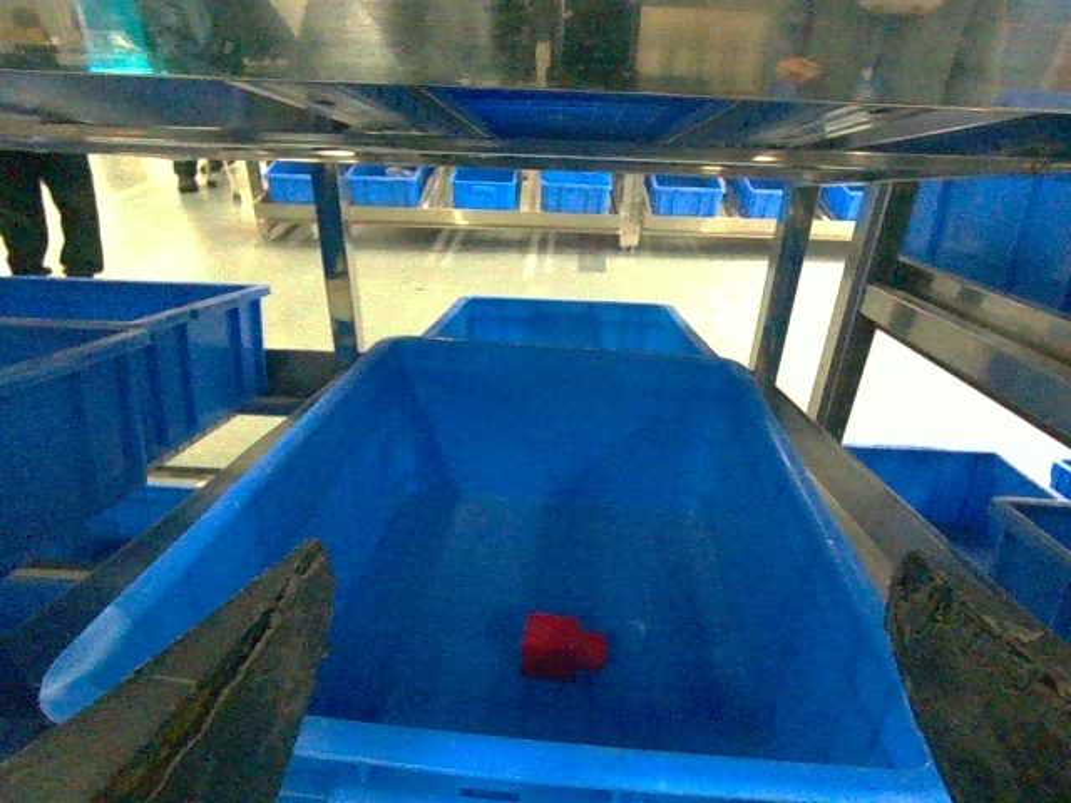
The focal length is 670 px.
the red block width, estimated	0.044m
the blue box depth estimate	0.664m
